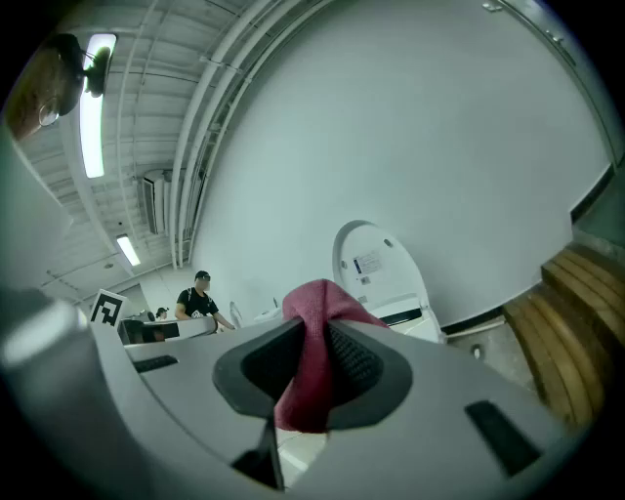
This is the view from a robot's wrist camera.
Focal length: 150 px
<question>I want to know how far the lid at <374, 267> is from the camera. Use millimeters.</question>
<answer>710 mm</answer>
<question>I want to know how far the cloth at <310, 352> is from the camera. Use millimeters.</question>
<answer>94 mm</answer>
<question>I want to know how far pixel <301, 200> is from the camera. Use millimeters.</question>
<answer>1042 mm</answer>
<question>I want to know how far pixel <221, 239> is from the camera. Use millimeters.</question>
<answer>1876 mm</answer>
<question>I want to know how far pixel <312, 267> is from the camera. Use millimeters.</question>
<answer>1161 mm</answer>
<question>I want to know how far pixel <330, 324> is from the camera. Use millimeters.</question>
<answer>97 mm</answer>
